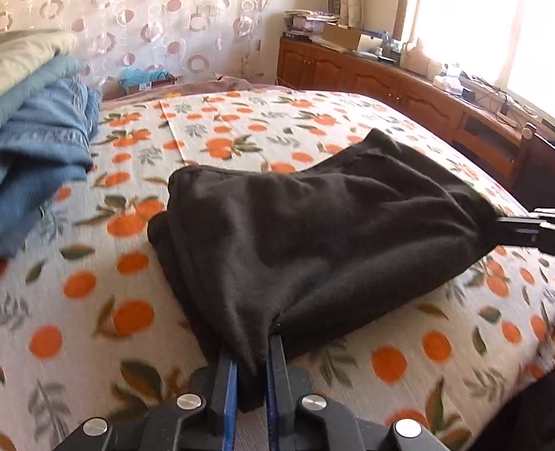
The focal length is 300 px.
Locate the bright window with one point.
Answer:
[530,12]

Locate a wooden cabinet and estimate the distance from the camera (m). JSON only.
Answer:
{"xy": [407, 86], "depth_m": 1.375}

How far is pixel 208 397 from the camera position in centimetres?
7.6

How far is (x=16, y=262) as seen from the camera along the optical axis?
146 millimetres

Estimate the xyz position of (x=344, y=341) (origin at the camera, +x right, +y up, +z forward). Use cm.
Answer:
(3.5, -5.7, 14.4)

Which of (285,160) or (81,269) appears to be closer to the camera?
(81,269)

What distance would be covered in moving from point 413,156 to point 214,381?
206mm

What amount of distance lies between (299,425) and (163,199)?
18.3 centimetres

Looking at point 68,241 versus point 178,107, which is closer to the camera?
point 68,241

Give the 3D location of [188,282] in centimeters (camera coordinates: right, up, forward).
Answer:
(-4.0, -2.5, 13.2)

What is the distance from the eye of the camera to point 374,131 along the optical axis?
242 mm

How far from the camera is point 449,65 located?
1392 millimetres

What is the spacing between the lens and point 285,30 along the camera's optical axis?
6.682ft

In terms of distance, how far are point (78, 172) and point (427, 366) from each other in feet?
0.756

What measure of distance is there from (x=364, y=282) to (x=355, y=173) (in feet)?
0.309

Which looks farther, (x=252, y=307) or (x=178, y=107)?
(x=178, y=107)

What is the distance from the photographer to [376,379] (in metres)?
0.129

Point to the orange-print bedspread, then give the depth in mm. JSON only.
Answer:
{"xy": [61, 324], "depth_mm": 123}

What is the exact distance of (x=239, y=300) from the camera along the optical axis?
0.115 meters

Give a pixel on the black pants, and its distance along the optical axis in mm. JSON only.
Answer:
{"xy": [308, 245], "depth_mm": 147}

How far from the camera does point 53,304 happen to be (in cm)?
13.1
